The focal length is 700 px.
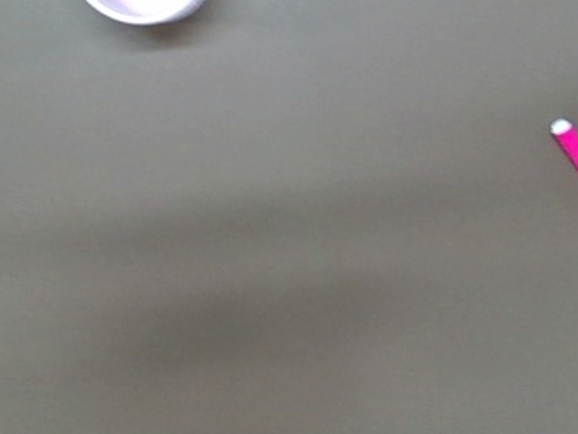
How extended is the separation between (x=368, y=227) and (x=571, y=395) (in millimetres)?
244

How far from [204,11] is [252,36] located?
0.041 metres

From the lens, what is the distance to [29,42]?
518 millimetres

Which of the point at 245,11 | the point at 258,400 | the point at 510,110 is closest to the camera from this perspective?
the point at 245,11

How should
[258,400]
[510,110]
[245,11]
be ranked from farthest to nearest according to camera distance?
[258,400]
[510,110]
[245,11]

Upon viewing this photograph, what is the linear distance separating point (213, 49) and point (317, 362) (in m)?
0.274

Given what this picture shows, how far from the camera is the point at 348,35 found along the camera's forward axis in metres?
0.536

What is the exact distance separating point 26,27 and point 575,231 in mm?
470

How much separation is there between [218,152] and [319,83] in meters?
0.095

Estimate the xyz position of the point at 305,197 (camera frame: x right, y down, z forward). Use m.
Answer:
(0.013, -0.016, 0.563)

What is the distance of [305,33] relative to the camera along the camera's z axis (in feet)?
1.750

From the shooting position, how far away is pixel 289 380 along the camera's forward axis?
1.966 ft

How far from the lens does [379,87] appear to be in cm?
54.8

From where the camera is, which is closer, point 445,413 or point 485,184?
point 485,184

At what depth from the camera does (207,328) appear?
0.582 meters

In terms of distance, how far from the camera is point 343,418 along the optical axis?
612 millimetres

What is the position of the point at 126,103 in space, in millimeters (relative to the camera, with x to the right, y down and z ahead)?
(-125, -88, 535)

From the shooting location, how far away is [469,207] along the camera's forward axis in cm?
57.7

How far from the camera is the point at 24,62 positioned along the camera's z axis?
1.710ft

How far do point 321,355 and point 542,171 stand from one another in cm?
23.9

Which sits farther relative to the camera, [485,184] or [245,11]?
[485,184]

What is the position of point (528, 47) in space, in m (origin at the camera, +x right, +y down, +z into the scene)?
(0.189, -0.134, 0.550)
